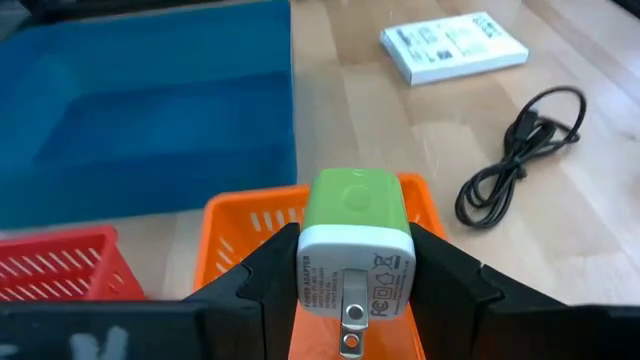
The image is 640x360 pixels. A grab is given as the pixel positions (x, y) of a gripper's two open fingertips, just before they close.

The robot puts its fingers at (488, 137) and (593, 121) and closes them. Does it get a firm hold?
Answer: Yes

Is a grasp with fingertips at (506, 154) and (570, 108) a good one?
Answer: No

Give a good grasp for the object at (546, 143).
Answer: [[492, 119], [555, 168]]

